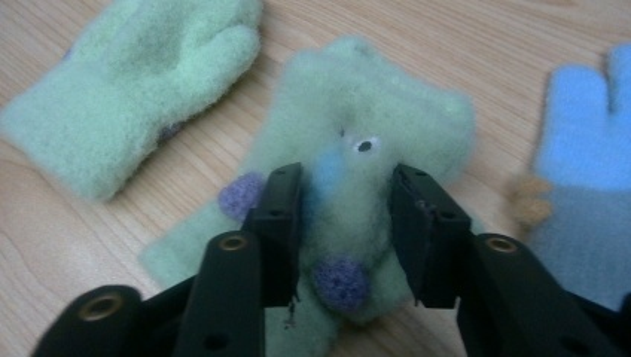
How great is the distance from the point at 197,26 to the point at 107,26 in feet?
0.135

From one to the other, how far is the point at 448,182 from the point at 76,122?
0.429ft

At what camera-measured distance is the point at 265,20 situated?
15.3 cm

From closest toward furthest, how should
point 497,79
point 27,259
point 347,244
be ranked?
1. point 347,244
2. point 27,259
3. point 497,79

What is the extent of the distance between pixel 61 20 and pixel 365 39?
0.489ft

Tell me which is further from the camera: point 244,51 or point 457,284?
point 244,51

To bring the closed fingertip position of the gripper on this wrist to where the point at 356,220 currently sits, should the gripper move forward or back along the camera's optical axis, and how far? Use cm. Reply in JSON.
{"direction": "back", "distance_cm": 3.0}

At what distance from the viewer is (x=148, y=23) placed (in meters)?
0.123

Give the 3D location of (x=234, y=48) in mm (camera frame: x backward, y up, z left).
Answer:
(-120, 49, 30)

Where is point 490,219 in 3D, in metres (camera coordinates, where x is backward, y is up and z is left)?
(-0.111, -0.014, -0.061)

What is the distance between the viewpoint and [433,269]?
6.8 centimetres

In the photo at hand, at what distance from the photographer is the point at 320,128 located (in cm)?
9.4

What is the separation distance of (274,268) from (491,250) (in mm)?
44

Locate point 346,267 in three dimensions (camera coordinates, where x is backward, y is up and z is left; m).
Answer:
(-0.081, -0.022, -0.008)

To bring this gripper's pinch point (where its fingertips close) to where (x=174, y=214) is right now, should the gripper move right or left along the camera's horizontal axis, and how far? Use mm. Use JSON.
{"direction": "left", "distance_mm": 59}

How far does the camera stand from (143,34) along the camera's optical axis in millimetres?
122

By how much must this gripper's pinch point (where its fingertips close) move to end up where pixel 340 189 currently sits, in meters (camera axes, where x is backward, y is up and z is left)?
(0.027, 0.005, 0.002)

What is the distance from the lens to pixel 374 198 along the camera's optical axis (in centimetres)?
8.6

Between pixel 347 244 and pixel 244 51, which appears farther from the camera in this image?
pixel 244 51

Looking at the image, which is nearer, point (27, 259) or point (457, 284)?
point (457, 284)

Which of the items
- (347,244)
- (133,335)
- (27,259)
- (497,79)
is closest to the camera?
(133,335)

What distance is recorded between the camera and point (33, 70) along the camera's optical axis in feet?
0.478

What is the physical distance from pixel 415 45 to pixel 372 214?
0.096m

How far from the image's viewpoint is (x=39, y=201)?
0.394ft

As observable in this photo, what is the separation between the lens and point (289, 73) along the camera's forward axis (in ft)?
0.325

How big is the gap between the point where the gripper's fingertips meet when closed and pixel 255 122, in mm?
48

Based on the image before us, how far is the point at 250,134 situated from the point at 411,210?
0.075 m
